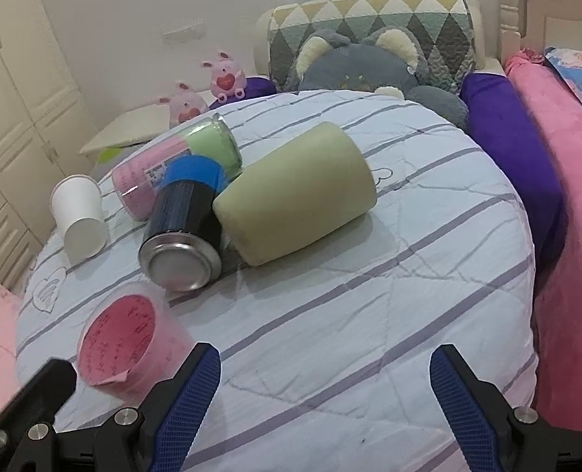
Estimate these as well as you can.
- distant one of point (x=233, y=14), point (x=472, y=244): point (x=233, y=14)
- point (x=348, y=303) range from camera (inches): 8.2
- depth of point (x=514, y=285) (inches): 7.5
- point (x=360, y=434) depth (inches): 5.9
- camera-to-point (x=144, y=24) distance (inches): 49.2
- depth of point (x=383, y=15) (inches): 33.2
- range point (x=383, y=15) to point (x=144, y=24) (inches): 43.5
